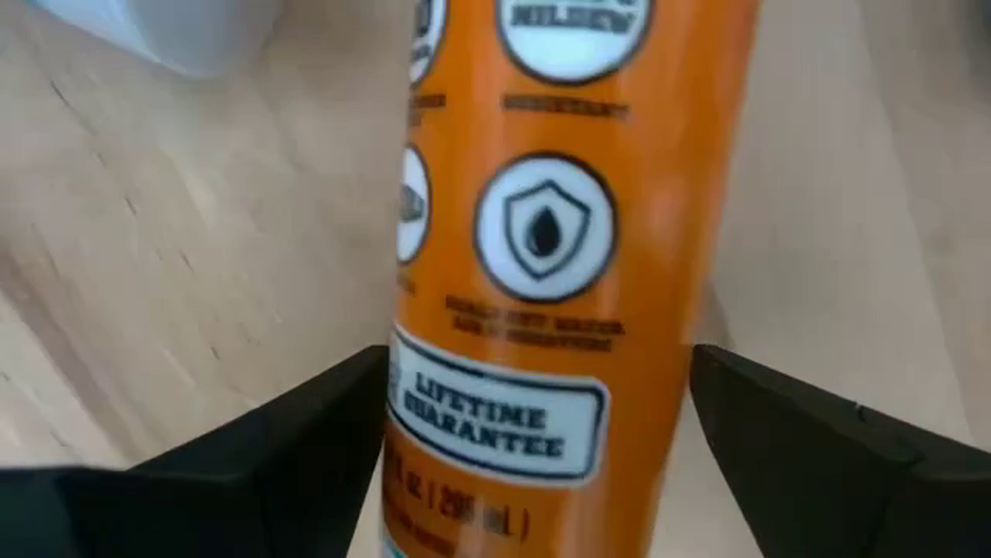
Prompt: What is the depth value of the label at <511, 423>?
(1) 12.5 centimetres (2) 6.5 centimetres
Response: 2

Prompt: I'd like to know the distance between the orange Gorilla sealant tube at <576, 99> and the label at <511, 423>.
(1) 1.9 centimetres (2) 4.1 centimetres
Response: 2

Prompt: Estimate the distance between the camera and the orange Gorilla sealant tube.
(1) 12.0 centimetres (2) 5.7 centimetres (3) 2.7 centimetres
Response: 2

